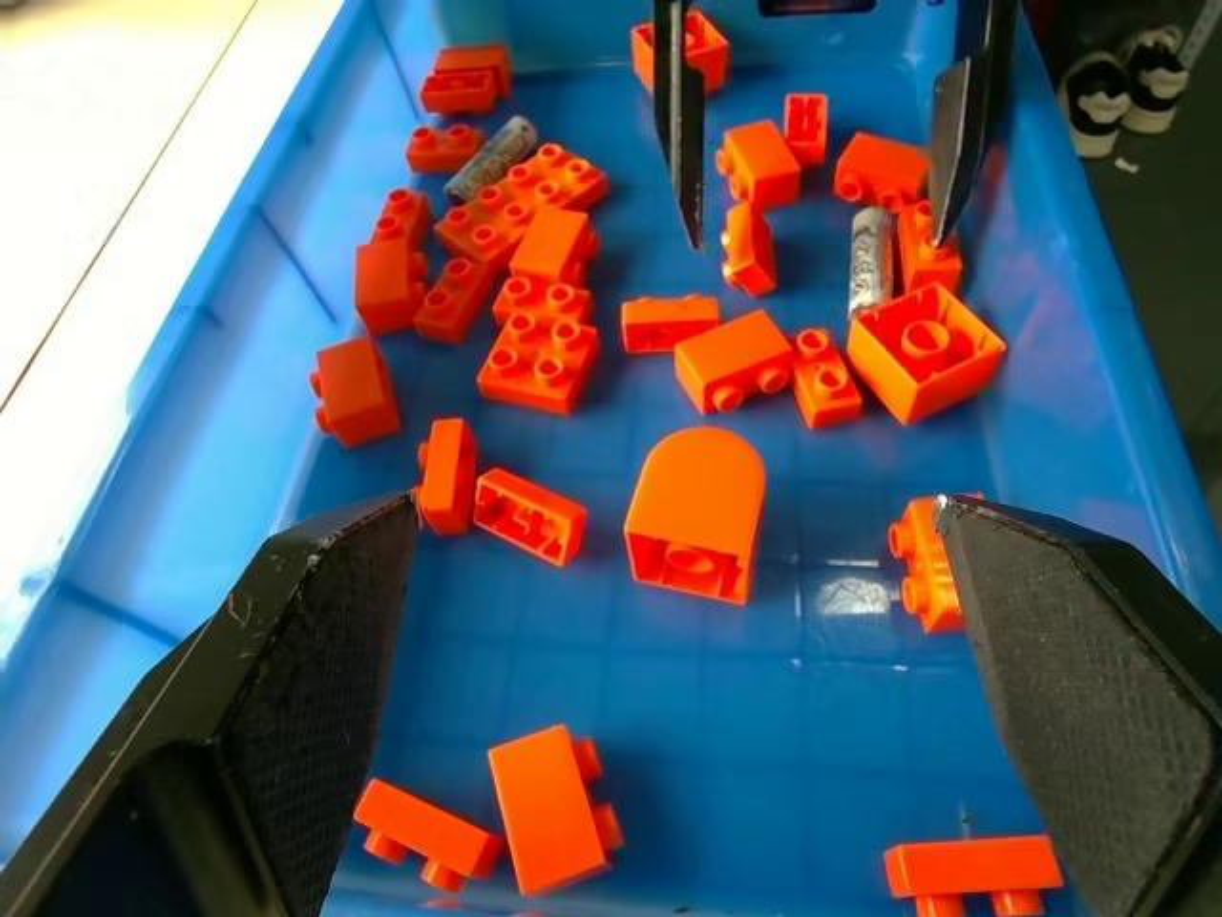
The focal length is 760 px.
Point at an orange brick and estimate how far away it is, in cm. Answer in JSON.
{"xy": [562, 835], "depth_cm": 15.8}
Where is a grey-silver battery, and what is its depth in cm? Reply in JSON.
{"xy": [516, 138], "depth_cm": 28.8}
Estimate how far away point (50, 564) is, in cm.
15.3
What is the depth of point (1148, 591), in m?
0.068
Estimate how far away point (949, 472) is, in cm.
20.9
